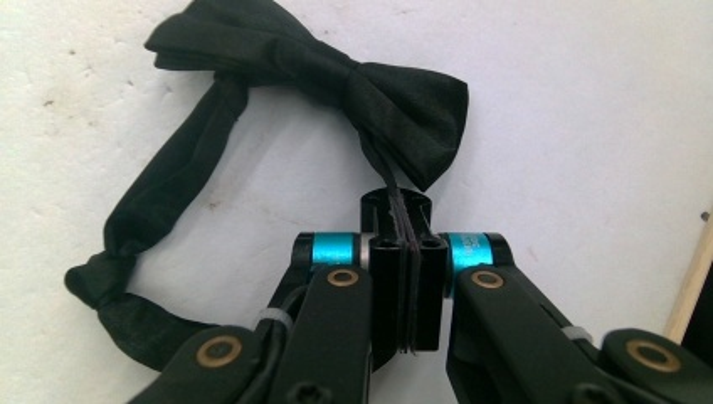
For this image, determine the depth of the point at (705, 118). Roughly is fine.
125 millimeters.
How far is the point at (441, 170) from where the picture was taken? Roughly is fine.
94 millimeters.
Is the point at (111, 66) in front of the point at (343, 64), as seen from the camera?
Nope.
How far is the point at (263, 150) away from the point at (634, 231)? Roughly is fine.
123 millimeters.
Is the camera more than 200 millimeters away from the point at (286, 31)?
Nope.
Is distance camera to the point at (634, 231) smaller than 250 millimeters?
Yep.
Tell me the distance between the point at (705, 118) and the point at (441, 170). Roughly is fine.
106 millimeters.
